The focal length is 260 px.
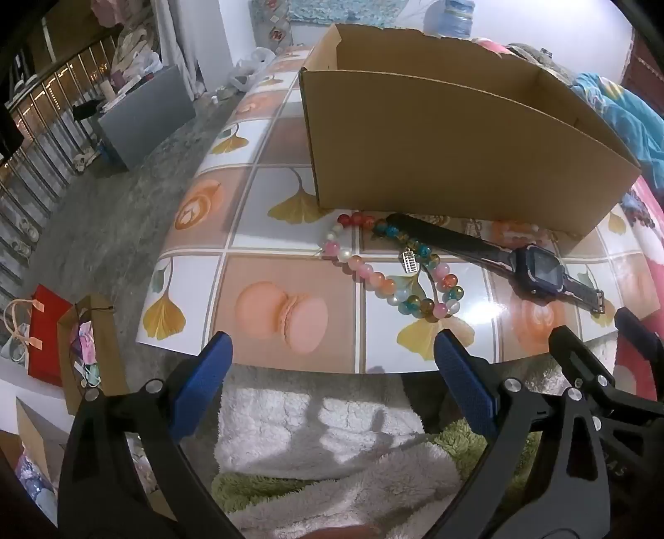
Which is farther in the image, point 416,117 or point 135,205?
point 135,205

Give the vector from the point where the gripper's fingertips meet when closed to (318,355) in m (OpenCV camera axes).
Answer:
(-0.009, 0.020, 0.014)

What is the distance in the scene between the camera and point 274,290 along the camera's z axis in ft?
0.54

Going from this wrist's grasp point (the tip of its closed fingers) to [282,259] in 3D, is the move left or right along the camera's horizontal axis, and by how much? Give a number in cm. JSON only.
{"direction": "left", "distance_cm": 3.6}

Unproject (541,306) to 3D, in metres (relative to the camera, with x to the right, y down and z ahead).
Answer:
(0.163, 0.034, 0.149)

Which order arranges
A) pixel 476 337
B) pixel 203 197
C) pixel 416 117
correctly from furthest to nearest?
pixel 203 197, pixel 476 337, pixel 416 117

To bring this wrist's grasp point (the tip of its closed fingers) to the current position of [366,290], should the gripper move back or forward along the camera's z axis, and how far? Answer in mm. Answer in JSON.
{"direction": "forward", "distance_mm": 34}

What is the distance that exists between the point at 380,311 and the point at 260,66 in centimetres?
186.1

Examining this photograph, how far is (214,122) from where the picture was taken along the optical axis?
1.16m

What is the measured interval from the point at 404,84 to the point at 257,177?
15.9 cm

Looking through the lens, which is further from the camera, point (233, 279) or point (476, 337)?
point (233, 279)

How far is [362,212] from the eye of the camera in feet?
0.64

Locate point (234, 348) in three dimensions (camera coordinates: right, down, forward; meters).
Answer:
(-0.063, 0.054, 0.145)

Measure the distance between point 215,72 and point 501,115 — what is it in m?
1.99

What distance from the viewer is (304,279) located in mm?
168

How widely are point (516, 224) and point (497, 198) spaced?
4.2 cm

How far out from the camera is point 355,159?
15.1cm

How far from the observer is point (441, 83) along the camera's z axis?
0.312 ft

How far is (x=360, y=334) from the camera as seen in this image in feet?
0.49

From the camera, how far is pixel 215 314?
0.15m

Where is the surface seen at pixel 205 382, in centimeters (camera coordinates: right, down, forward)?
(-4.8, 4.5, 7.9)

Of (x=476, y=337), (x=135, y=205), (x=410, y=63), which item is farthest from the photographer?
(x=135, y=205)

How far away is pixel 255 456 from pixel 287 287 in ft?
0.45

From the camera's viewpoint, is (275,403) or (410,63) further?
(410,63)

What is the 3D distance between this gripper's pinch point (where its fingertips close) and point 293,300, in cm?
4.1

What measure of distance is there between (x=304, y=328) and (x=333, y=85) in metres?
0.14

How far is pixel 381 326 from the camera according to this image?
15.2 cm
